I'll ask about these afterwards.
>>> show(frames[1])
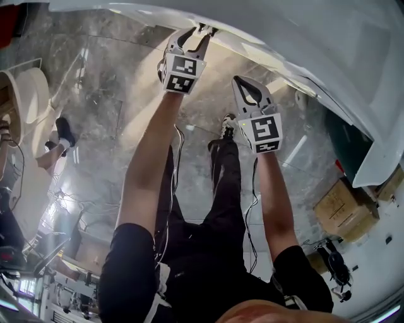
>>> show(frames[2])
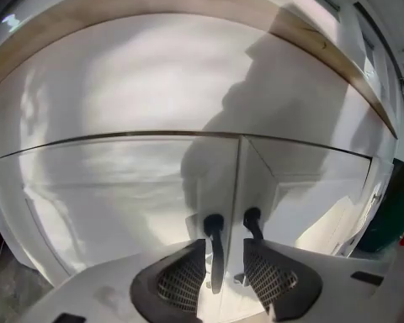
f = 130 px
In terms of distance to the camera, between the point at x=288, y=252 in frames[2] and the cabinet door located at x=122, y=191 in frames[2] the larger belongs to the cabinet door located at x=122, y=191 in frames[2].
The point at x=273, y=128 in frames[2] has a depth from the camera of 90 mm.
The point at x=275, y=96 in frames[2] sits 84 mm from the camera.
